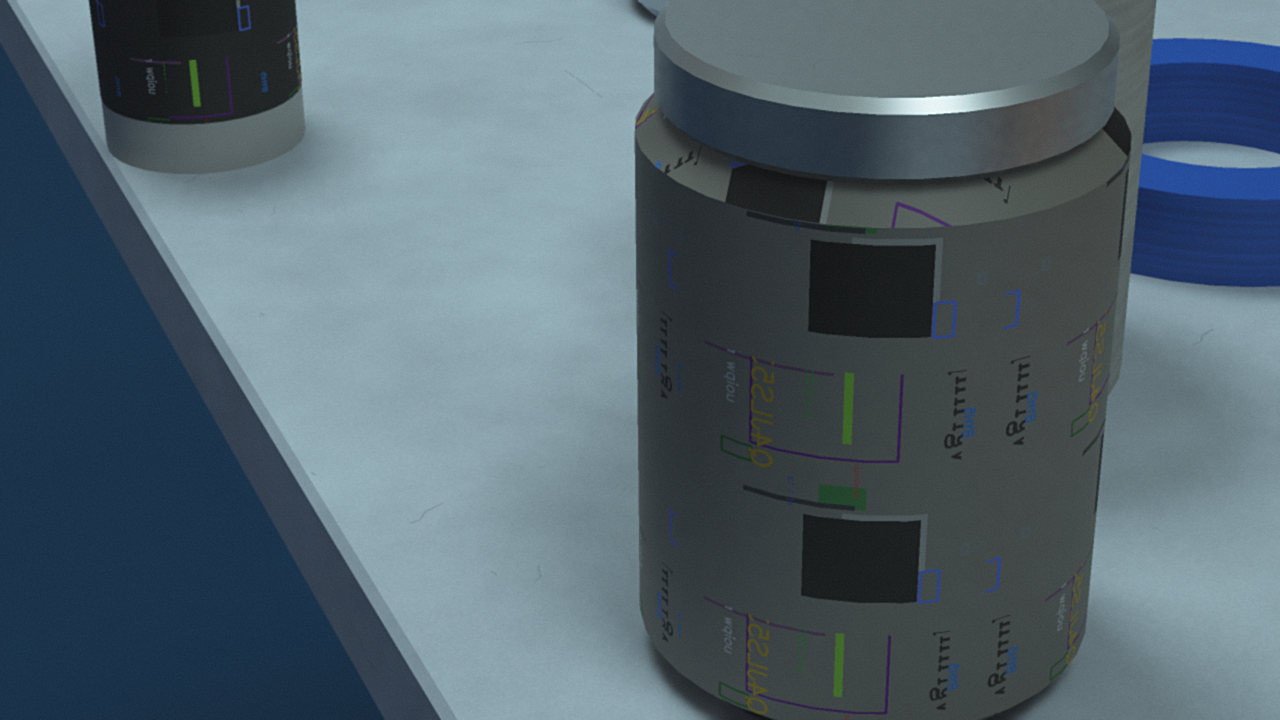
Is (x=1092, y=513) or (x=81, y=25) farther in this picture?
(x=81, y=25)

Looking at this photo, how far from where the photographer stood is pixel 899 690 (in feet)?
1.37

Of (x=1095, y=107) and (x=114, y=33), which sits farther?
(x=114, y=33)

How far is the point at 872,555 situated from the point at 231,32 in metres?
0.31

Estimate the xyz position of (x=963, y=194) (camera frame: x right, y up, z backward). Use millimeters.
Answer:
(52, 27, -380)

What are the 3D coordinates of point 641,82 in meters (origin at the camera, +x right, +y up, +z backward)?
(0.000, 0.085, -0.726)

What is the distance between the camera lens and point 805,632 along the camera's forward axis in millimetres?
416

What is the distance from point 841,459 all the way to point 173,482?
1991mm

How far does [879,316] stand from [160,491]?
6.544 feet

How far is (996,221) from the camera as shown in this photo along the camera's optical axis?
0.38 metres

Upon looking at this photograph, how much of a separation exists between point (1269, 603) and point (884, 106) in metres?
0.16

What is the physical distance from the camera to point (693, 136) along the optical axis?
39.3cm

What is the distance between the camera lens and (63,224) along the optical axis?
2.87 metres

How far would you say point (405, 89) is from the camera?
723mm

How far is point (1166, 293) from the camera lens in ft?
1.95

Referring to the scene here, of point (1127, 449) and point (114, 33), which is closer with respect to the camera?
point (1127, 449)

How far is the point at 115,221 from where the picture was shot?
683 mm
